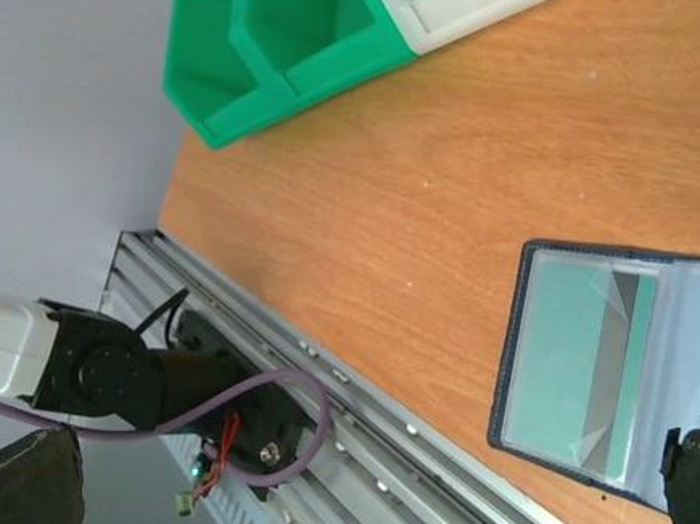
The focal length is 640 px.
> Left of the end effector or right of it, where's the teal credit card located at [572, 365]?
right
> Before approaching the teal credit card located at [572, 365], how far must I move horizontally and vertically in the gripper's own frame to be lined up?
right by 0.089 m, then down by 0.101 m
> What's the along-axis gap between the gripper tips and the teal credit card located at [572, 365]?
around 0.158 m
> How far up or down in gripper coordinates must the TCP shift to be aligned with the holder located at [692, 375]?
down by 0.078 m
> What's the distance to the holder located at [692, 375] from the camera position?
around 0.237 m
